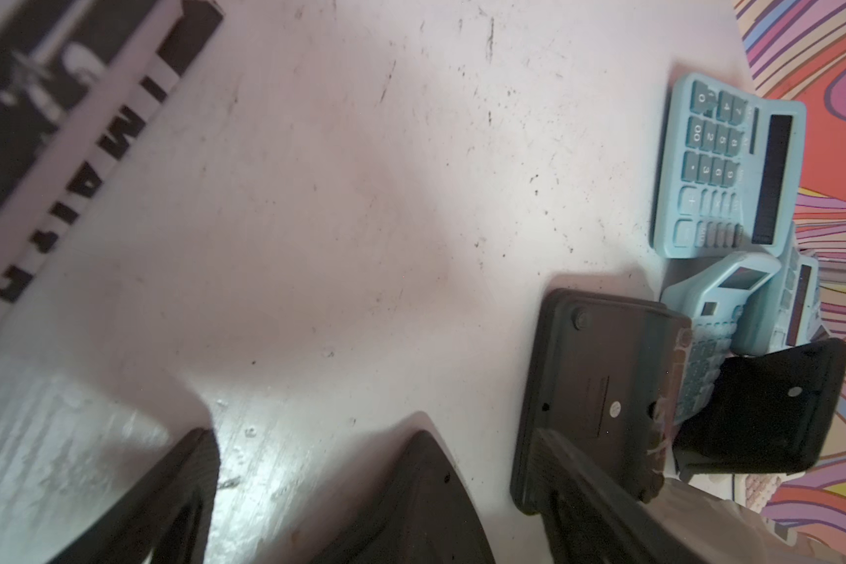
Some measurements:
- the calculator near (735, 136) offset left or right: 26 centimetres right
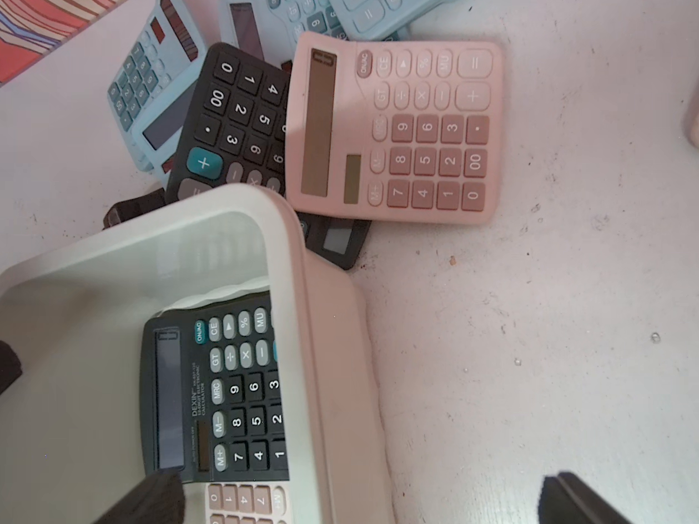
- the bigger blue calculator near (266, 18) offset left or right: 9 centimetres left
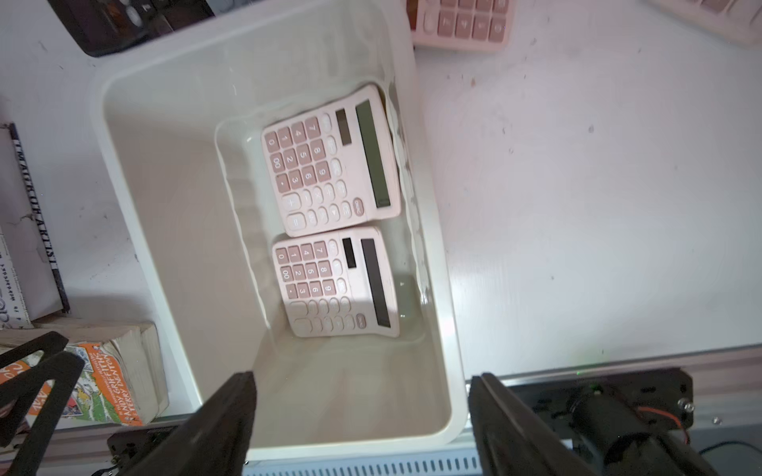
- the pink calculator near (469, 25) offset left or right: 9 centimetres right
